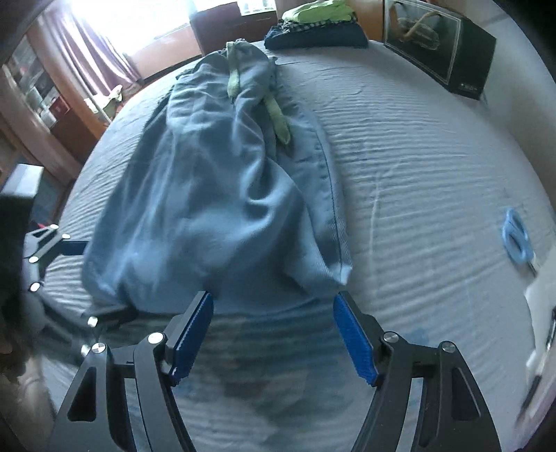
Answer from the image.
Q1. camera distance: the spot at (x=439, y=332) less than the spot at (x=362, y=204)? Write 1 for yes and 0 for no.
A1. 1

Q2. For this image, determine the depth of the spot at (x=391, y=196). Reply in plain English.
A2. The z-distance from the camera to the spot at (x=391, y=196) is 14.7 cm.

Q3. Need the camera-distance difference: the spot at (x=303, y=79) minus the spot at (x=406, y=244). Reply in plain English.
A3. The depth of the spot at (x=303, y=79) minus the depth of the spot at (x=406, y=244) comes out to 12.0 cm.

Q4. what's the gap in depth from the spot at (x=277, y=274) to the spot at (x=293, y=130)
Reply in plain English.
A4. The depth of the spot at (x=293, y=130) exceeds that of the spot at (x=277, y=274) by 5.9 cm.

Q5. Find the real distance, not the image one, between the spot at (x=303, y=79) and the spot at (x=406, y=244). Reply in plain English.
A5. Taking depth into account, the spot at (x=303, y=79) and the spot at (x=406, y=244) are 27.0 cm apart.

